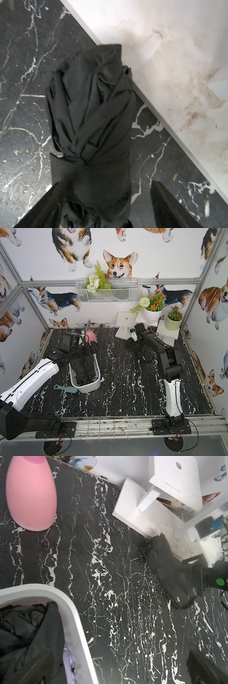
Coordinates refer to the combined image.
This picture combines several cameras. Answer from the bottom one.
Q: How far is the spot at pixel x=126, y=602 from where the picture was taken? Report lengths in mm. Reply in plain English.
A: Relative to the camera, the spot at pixel x=126, y=602 sits at a depth of 361 millimetres.
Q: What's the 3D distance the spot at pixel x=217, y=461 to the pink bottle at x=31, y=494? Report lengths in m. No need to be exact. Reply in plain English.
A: The 3D distance between the spot at pixel x=217, y=461 and the pink bottle at x=31, y=494 comes to 0.50 metres.
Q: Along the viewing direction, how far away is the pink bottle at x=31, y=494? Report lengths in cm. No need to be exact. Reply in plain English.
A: In this image, the depth of the pink bottle at x=31, y=494 is roughly 24 centimetres.
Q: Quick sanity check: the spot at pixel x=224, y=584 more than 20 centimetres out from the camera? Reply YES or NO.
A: YES.
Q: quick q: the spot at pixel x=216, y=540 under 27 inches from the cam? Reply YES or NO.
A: YES.
